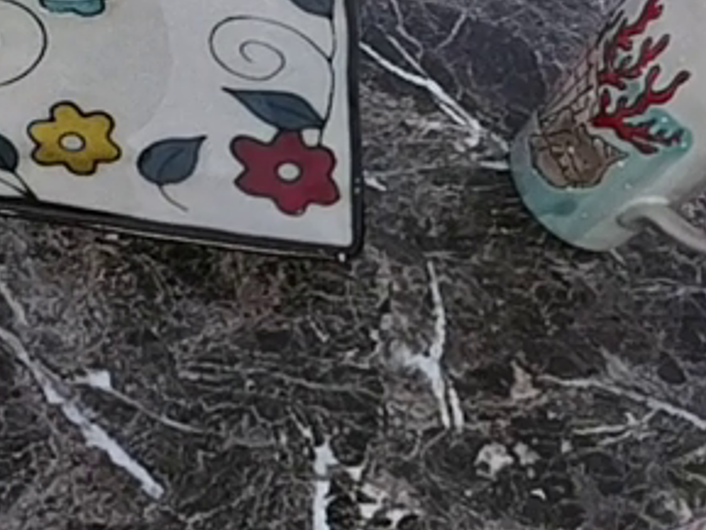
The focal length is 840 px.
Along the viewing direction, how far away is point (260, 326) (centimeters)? About 29.3 cm from the camera.
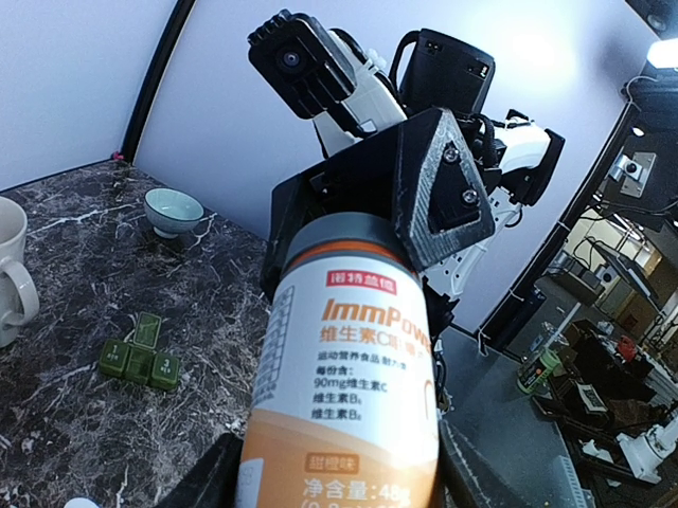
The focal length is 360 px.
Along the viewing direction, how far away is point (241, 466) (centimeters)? About 7.4 cm from the camera.
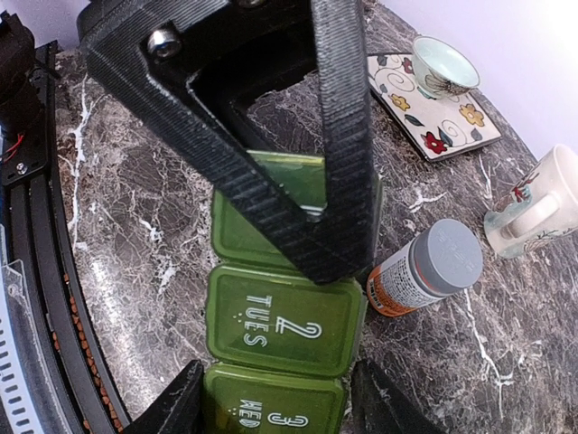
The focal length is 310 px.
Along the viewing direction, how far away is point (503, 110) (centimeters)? About 48.9 cm from the camera.
